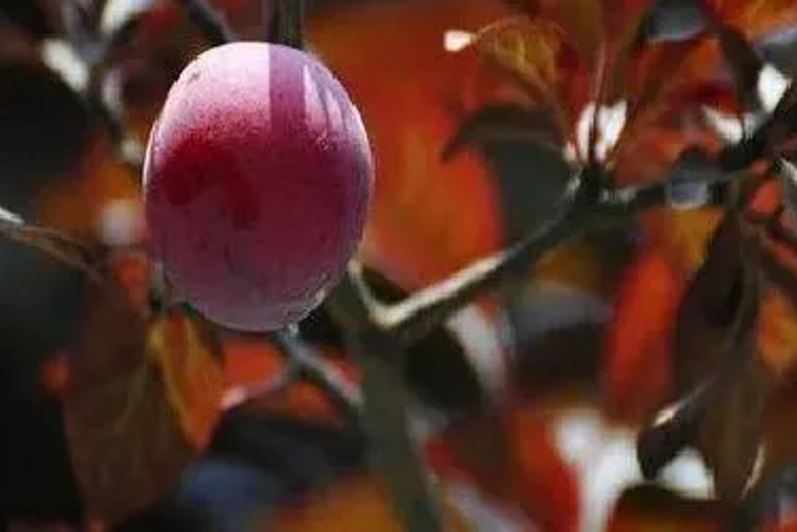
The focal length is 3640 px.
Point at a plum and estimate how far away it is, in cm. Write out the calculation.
Pixel: (257, 185)
Edge pixels: (249, 329), (263, 43)
Apparent size = sqrt((263 - 249)^2 + (329 - 43)^2) = 286 px
Physical size ≈ 3.4 cm
Depth = focal length * physical size / apparent size = 3640 * 3.4 / 286 = 43.3 cm
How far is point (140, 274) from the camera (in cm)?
53.7
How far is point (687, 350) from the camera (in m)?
0.520
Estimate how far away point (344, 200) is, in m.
0.436
